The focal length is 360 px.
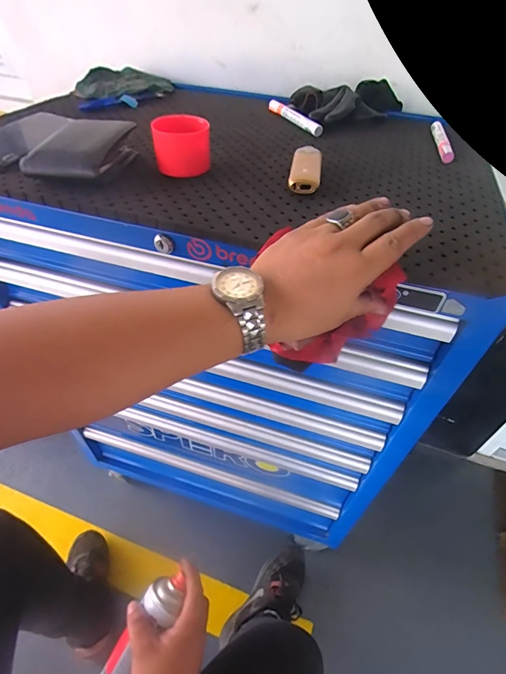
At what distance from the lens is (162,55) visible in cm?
109.4

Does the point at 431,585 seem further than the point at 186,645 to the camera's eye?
Yes

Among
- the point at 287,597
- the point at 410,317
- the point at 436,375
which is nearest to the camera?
the point at 410,317

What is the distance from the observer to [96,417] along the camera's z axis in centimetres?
26.4

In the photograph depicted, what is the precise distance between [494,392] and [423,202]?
0.82 metres

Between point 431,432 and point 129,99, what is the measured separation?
1.22 m

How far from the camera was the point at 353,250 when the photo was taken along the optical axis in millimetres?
280

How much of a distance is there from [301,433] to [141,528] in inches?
31.45

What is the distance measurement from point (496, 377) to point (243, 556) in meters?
0.88

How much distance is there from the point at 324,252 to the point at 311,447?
16.64 inches

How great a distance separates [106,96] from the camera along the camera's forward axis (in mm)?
589

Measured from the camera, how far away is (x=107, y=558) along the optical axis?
95.2 centimetres

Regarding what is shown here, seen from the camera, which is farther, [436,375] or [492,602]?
[492,602]

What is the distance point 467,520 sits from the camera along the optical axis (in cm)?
106.7

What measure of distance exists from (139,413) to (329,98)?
0.63 meters

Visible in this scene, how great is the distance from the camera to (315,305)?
28.6cm

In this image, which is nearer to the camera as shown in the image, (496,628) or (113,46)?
(496,628)

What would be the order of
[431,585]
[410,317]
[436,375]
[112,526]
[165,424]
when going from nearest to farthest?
1. [410,317]
2. [436,375]
3. [165,424]
4. [431,585]
5. [112,526]

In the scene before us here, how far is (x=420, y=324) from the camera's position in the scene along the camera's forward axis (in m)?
0.36

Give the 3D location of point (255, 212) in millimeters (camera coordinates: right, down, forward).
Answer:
(3, -158, 459)

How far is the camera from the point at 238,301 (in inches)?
10.56

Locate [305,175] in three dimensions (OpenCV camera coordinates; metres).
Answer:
(0.057, -0.177, 0.398)

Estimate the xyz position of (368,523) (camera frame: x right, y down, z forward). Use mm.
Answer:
(355, 575, 1119)
